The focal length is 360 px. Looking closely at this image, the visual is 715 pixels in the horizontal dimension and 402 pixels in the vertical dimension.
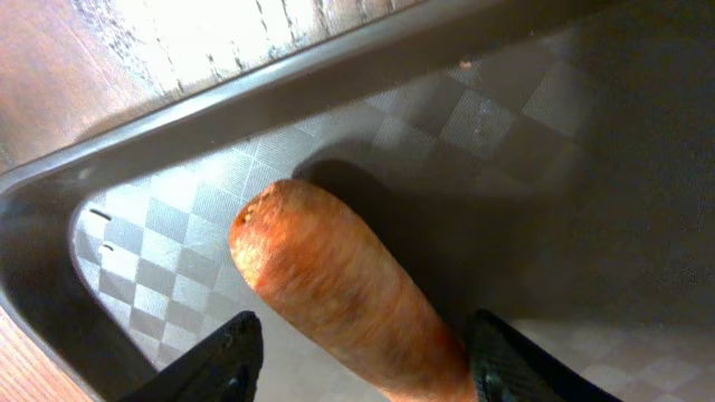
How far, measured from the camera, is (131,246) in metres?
0.114

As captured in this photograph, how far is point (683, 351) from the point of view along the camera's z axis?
0.101 meters

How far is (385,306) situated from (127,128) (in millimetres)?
73

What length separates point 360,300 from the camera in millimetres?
71

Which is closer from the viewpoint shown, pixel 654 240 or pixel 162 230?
pixel 654 240

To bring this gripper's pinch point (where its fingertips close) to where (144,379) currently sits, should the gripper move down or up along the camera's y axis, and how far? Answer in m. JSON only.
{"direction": "down", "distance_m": 0.036}

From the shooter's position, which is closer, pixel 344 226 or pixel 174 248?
pixel 344 226

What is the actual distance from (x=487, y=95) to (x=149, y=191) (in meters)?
0.092

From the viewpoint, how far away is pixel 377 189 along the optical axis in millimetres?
90

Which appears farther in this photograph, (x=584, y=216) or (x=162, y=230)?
(x=162, y=230)

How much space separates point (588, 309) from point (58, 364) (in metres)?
0.169

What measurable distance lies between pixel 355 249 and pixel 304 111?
0.113 ft

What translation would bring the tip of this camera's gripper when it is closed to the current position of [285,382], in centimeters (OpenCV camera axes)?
(-2.7, 3.4, 4.1)

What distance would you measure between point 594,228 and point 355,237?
0.059 m

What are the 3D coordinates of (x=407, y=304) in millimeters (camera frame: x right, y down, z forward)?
(10, 22, 78)

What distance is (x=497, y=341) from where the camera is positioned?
0.076 meters

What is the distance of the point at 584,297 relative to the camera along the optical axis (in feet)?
0.318

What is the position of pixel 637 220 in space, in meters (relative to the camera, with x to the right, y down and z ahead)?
(0.065, 0.004, 0.084)

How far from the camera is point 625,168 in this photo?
0.079 metres

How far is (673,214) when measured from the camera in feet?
0.270

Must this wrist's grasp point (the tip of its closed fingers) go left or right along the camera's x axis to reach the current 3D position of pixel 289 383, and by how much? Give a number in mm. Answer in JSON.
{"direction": "left", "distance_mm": 26}

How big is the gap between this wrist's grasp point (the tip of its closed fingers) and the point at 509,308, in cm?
4.4

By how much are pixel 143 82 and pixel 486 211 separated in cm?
9.0

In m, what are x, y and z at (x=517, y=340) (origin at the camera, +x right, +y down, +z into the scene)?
(0.032, 0.028, 0.074)

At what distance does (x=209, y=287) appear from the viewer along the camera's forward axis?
117 mm
